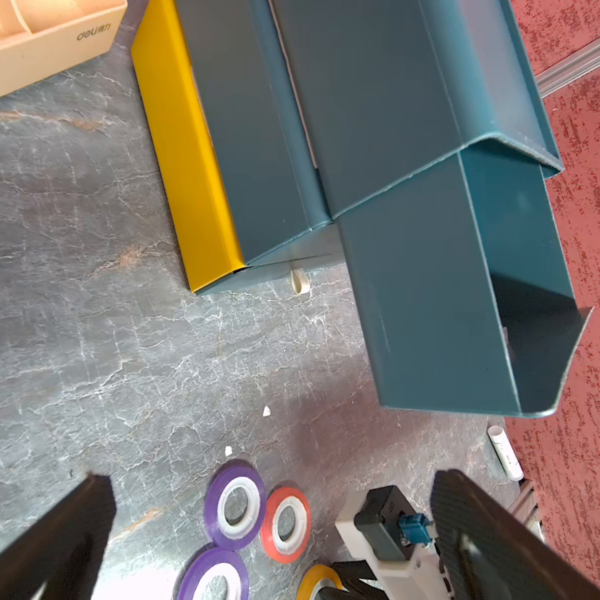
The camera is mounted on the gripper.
- gripper lateral delta to the purple tape roll near (239, 478): 2.7 cm to the left
- claw alignment to the yellow strip near (212, 257): 4.3 cm to the left, then 0.3 cm up
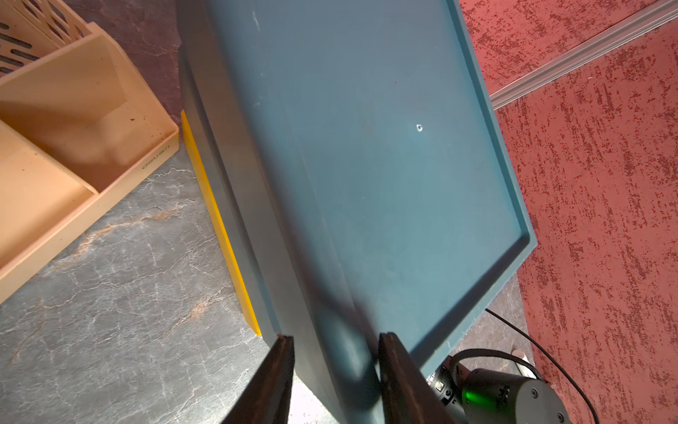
- gripper lateral delta to the wooden organizer near (90, 133): 23.2 cm to the left
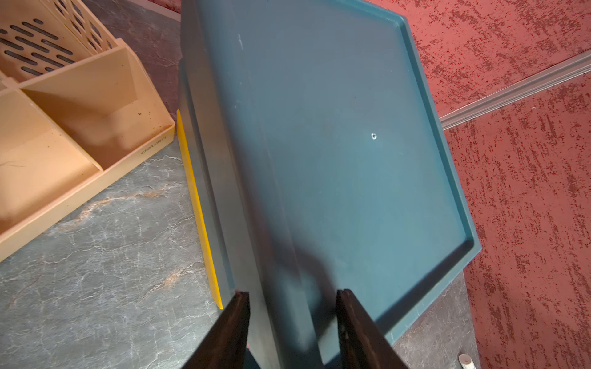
- gripper lateral delta to the beige slotted file rack near (87, 121): 22.6 cm to the left
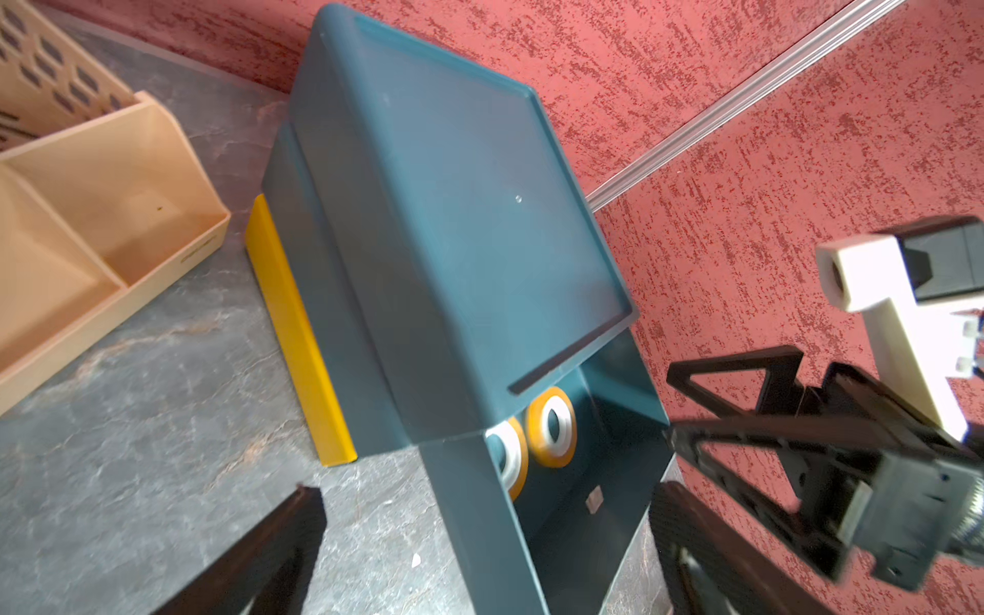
- gripper lateral delta to the yellow strip near (288, 314): 15.2 cm to the left
